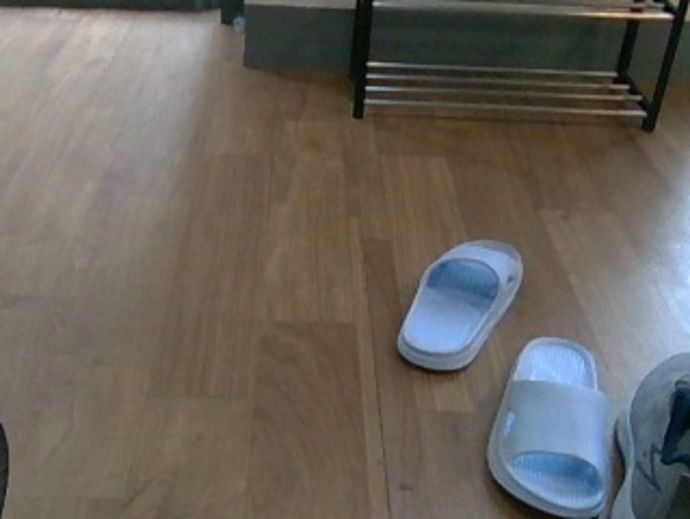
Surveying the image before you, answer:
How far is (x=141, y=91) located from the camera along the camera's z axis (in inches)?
58.04

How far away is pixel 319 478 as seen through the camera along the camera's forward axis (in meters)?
0.758

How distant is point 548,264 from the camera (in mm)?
1074

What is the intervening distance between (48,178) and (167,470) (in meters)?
0.601

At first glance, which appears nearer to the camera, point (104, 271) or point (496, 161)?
point (104, 271)

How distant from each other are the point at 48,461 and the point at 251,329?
0.264m

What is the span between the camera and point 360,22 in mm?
1459

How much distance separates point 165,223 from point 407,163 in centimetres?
38.6

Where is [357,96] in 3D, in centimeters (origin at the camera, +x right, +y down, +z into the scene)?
(2.0, -27.5, 145.8)

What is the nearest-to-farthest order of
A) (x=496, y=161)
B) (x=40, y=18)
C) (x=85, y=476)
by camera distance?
(x=85, y=476) → (x=496, y=161) → (x=40, y=18)

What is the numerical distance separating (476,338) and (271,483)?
0.279 m

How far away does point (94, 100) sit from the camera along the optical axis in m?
1.438

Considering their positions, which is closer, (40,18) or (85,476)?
(85,476)

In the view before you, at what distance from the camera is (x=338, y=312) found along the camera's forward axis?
0.964m

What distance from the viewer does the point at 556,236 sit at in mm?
1130

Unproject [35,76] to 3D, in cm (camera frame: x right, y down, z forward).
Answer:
(-56.3, -33.3, 152.3)

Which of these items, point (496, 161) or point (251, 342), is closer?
point (251, 342)

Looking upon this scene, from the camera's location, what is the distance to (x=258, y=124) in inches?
54.31

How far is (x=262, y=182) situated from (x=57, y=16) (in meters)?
0.893

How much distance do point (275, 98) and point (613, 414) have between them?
0.847 meters

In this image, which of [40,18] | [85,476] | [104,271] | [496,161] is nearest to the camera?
[85,476]

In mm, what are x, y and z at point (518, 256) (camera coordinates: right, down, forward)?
(198, -4, 1015)

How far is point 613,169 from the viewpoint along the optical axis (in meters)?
1.305
